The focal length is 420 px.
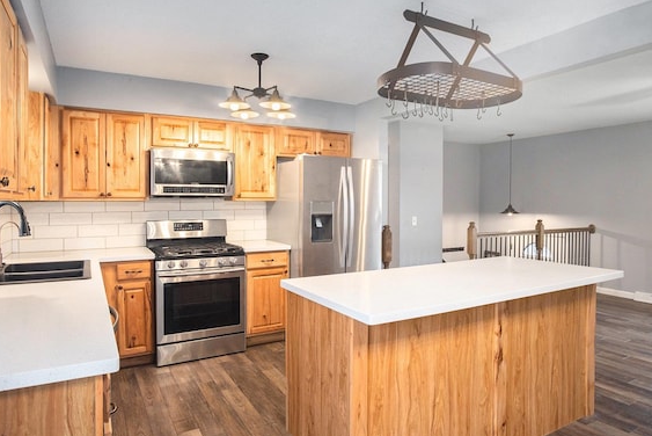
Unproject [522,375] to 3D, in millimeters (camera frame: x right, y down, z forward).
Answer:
(1039, 831, 2290)

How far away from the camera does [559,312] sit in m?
2.47

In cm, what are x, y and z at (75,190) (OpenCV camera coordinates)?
(-207, -22, 342)

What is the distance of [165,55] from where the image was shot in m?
3.11

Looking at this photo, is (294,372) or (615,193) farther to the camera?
(615,193)

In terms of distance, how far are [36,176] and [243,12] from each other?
182cm

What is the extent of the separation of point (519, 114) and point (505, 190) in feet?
8.50

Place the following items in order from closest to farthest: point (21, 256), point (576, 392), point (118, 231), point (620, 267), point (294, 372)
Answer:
point (294, 372) → point (576, 392) → point (21, 256) → point (118, 231) → point (620, 267)

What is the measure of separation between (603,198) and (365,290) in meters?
5.71

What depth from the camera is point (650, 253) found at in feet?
18.9

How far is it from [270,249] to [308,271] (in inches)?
16.1

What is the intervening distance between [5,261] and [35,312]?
71.7 inches

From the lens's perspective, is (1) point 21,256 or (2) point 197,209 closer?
(1) point 21,256

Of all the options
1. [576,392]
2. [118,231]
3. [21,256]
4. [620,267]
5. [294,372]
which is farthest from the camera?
[620,267]

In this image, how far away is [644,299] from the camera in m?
5.80

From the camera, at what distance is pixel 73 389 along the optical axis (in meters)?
1.10

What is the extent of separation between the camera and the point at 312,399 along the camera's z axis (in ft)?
6.56

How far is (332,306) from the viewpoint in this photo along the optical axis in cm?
175

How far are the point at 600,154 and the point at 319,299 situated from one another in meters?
6.05

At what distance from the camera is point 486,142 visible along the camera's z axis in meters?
7.57

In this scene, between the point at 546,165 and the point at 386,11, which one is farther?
the point at 546,165

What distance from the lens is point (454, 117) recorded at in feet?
17.3

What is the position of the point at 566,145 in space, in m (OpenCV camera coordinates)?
(3.67, -1.11, 6.62)
